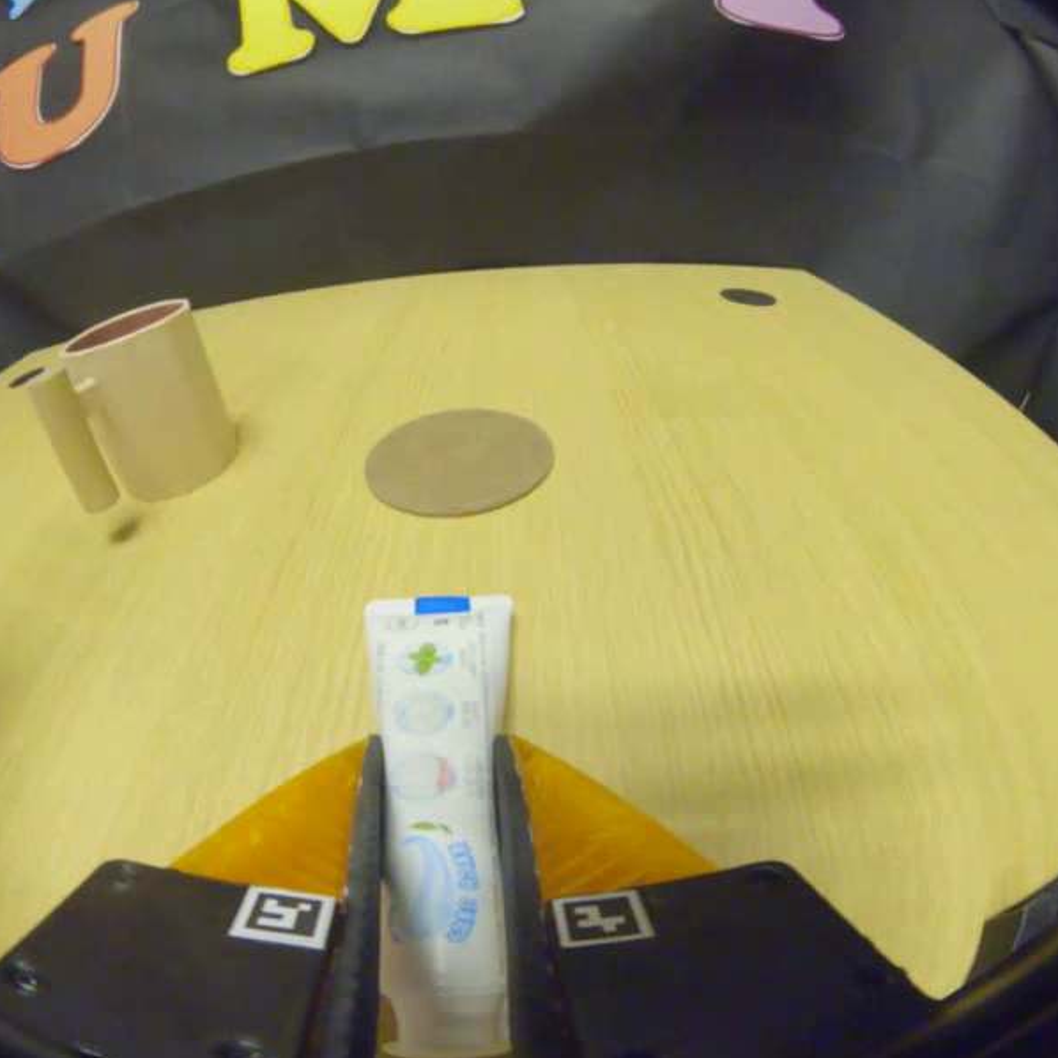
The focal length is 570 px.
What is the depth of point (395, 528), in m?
0.230
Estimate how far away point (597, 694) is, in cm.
15.7
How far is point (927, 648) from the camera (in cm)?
14.1
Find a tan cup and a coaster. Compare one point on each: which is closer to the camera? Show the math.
Tan cup: at (130, 406), depth ≈ 23.5 cm
Coaster: at (459, 459), depth ≈ 26.5 cm
Comparison: 23.5 < 26.5
Closer: tan cup
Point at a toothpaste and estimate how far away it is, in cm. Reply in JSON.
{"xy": [436, 636], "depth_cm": 16.4}
